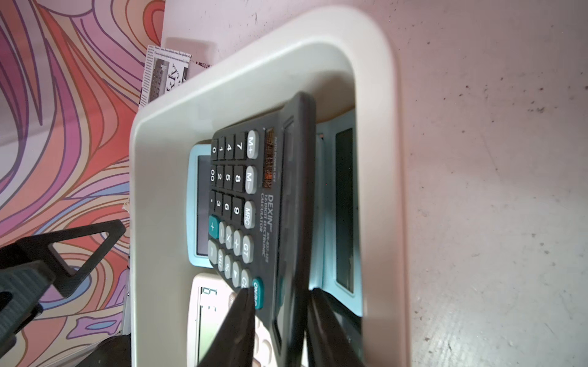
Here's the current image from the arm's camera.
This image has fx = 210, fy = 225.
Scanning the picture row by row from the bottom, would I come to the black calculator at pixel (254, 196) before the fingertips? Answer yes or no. No.
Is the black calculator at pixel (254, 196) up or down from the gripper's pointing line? Up.
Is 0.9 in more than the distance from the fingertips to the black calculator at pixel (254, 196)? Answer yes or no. No.
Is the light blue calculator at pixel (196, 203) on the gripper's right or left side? Left.
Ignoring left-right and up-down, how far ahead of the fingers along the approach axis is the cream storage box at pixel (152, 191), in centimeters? Approx. 9.9 cm.
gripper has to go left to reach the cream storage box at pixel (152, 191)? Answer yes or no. Yes.
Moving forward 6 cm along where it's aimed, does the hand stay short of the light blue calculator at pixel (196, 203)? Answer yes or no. Yes.
